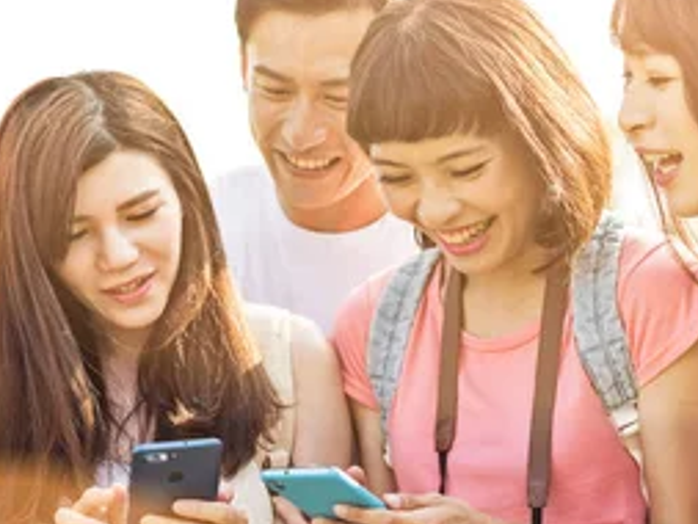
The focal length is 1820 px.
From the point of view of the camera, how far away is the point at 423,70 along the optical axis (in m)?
3.64

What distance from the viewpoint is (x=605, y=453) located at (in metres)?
3.61

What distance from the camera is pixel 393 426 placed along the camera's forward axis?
12.5ft

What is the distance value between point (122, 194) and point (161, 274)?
19cm

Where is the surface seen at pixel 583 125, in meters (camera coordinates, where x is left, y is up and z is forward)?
(-0.47, 0.28, 3.74)

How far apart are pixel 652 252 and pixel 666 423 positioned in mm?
363

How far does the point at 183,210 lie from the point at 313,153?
68cm

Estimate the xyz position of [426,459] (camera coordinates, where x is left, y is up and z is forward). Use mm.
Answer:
(-158, -403, 3717)

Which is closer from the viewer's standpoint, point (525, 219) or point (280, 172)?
point (525, 219)

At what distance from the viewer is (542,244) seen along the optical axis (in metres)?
3.72

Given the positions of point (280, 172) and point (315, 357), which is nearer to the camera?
point (315, 357)

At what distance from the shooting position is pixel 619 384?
3.57m

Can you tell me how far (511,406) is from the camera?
366cm

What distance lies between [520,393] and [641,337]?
0.87 feet

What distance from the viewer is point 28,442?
148 inches

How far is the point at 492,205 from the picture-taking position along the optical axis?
363 cm

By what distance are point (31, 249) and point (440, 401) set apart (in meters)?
0.93

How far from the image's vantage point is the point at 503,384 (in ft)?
12.1

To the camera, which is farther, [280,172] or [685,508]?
[280,172]

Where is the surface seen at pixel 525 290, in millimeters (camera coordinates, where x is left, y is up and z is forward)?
(-361, -60, 3748)

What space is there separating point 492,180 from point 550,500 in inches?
25.6
